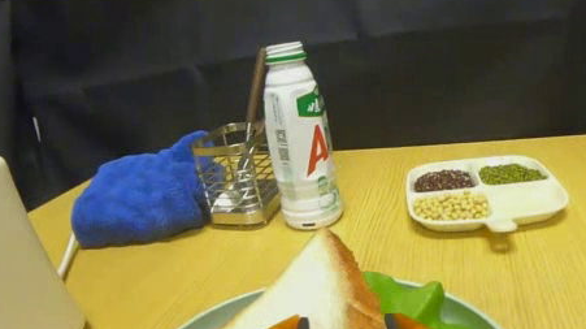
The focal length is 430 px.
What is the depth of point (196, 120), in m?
0.774
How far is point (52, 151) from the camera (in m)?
0.923
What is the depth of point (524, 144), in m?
0.611
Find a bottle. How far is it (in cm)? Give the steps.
Location: (295, 112)
Opposite edges: (267, 141), (329, 130)
Span in the image = √((329 − 267)² + (141 − 130)²) = 63 px
Actual span ≈ 6.3 cm
Distance = focal length × actual span / span in the image = 430 × 6.3 / 63 = 43.0 cm
